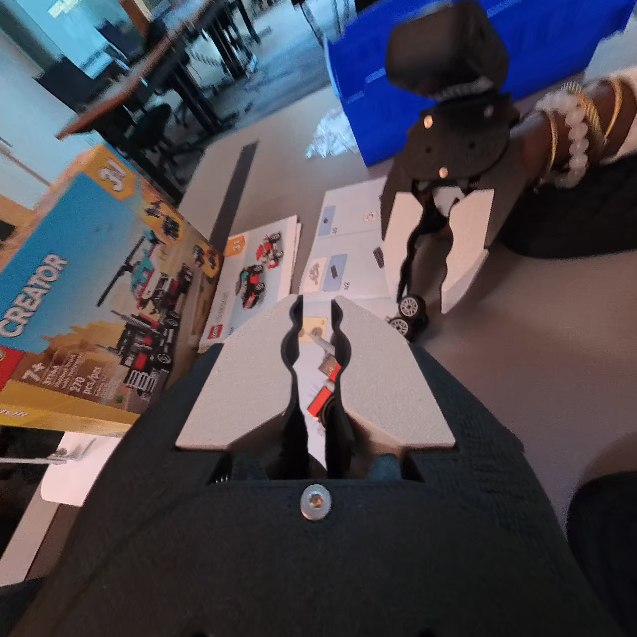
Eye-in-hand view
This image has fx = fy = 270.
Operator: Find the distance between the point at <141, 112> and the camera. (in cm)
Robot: 259.9 cm.
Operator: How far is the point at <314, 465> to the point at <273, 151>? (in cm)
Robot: 56.5 cm.
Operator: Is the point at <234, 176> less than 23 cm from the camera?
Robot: No.
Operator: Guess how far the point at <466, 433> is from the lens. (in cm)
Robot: 6.5 cm.
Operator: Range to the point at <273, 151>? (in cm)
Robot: 54.0 cm.
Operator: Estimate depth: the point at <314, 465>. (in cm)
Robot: 22.8 cm.
